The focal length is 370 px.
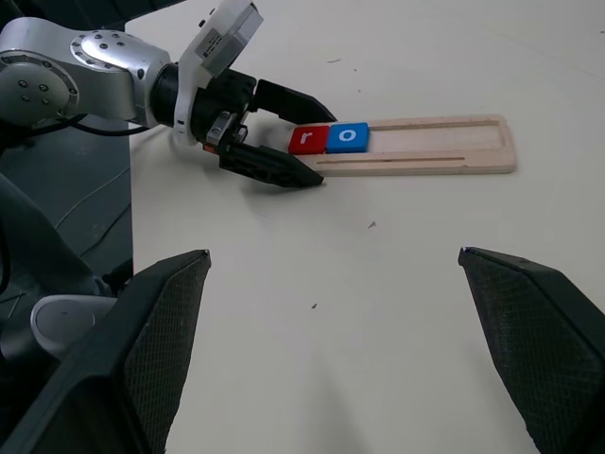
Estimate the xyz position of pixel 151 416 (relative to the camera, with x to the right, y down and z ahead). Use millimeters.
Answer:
(-25, 33, 64)

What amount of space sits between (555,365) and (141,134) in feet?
1.34

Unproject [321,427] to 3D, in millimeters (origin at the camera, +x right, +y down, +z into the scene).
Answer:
(12, 99, 181)

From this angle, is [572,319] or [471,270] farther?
[471,270]

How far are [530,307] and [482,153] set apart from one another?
223 millimetres

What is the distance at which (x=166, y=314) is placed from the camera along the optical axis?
0.07m

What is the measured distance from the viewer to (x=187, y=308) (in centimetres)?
8.4

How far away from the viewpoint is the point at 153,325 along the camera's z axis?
0.07 meters

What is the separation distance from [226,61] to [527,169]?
221 mm

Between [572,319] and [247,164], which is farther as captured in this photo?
[247,164]

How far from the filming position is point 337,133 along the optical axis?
0.983ft

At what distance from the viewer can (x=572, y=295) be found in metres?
0.07

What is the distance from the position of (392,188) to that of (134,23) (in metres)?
0.60

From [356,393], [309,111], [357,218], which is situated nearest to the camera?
[356,393]

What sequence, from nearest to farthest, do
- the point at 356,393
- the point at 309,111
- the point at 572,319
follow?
the point at 572,319 < the point at 356,393 < the point at 309,111

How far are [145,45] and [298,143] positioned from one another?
0.473ft

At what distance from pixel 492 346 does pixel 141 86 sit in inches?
11.32

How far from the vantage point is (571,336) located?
0.203 feet

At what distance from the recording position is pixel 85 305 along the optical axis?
443 mm

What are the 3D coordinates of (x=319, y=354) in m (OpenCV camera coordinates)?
(0.012, 0.071, 0.204)

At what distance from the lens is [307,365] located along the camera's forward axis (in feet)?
0.66

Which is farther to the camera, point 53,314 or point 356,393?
point 53,314

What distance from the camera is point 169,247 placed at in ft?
0.92
